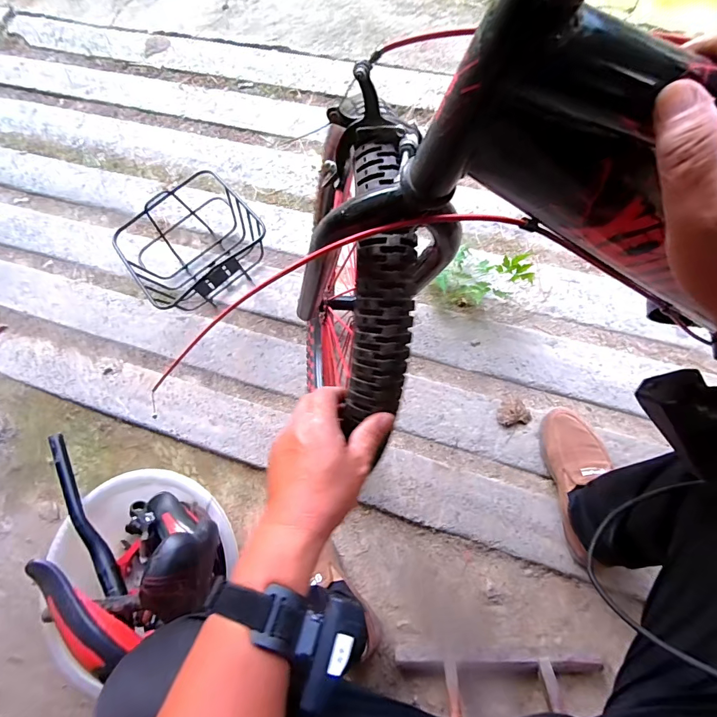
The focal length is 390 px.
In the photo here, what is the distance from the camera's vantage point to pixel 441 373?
788mm

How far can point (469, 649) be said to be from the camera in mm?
658

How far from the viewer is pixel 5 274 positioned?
900 millimetres

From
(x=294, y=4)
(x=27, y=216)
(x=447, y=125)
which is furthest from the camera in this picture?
(x=294, y=4)

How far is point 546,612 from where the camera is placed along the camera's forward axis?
0.67 m

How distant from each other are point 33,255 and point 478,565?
116.5 centimetres

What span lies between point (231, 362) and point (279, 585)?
0.62 metres

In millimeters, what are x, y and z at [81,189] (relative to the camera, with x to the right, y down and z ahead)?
(-669, -406, 953)

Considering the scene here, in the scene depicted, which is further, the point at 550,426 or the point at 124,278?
the point at 124,278

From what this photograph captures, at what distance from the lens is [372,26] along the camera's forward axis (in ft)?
3.44

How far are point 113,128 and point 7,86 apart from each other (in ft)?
1.05

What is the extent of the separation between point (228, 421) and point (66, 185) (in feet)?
2.36

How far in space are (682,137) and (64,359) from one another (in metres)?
1.04

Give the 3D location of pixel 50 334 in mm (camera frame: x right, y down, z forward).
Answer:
(-682, -52, 869)

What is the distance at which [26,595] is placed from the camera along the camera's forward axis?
0.79 meters

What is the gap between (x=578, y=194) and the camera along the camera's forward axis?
0.831ft

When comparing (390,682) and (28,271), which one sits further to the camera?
(28,271)

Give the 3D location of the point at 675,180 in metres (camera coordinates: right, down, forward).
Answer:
(0.143, -0.080, 0.182)

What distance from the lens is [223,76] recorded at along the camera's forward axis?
39.96 inches

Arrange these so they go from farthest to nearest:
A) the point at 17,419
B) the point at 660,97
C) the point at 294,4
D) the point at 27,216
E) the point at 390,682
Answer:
the point at 294,4
the point at 27,216
the point at 17,419
the point at 390,682
the point at 660,97

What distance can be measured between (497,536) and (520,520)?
1.99 inches

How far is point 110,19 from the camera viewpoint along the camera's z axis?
1081mm

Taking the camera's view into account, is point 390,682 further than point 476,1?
No
